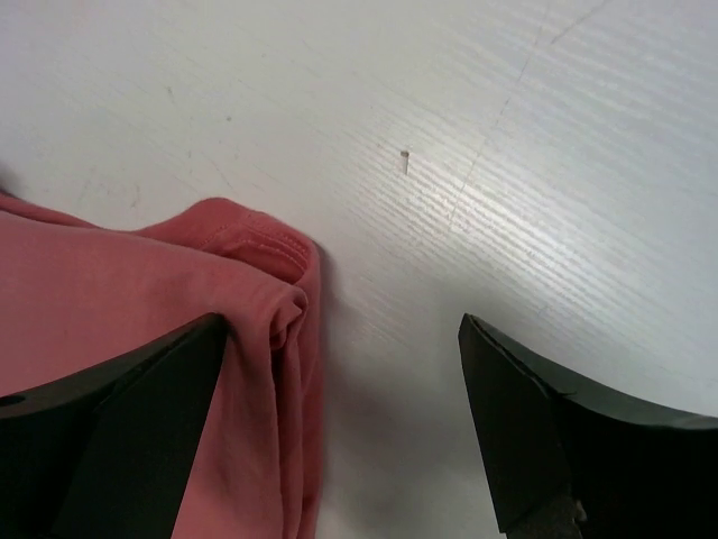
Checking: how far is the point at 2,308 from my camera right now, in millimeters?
That's 183 mm.

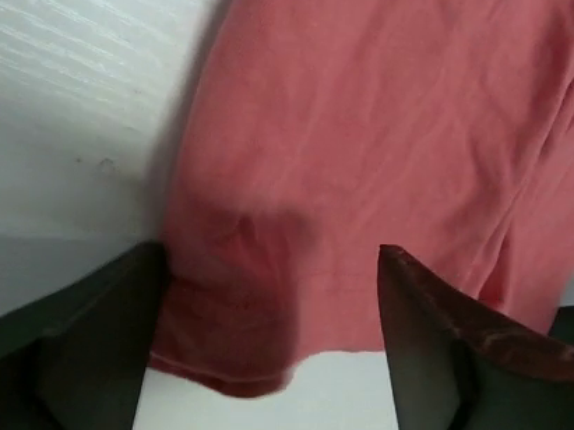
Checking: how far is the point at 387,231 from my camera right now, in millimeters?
That's 189 mm.

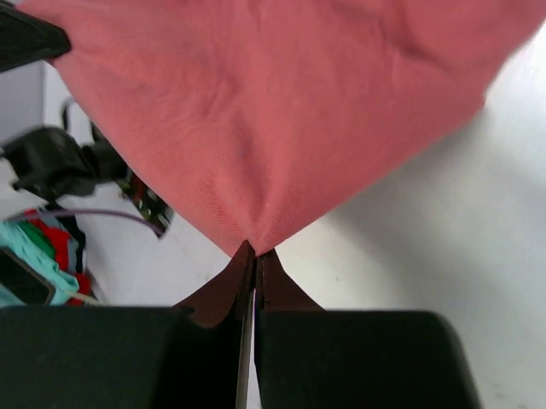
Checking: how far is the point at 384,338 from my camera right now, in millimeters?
That's 31 mm.

